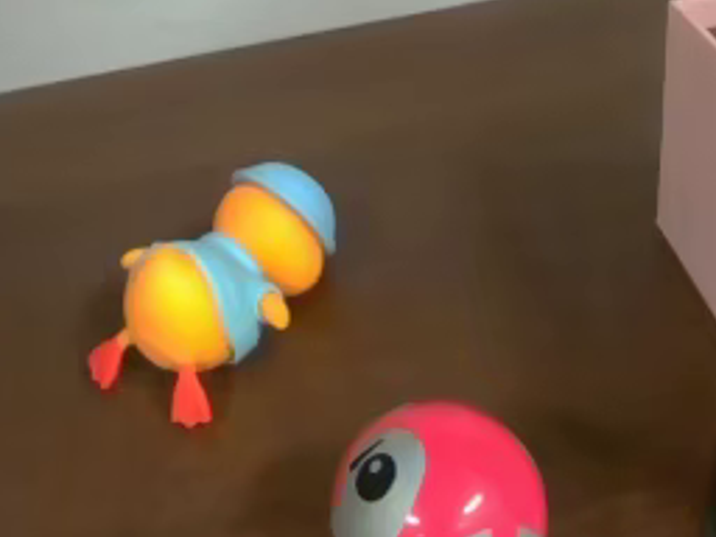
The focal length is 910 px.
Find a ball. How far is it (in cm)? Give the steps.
Position in the image: (437, 507)
Edges: (334, 516), (543, 516)
Size in pixels = 543 - 334 = 209 px
Physical size ≈ 5.4 cm
Depth = focal length · physical size / size in pixels = 910 · 5.4 / 209 = 23.5 cm
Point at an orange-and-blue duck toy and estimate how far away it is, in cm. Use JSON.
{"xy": [208, 286], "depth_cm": 33.5}
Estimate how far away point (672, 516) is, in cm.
26.8
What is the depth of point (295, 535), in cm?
28.6
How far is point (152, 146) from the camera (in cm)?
52.8
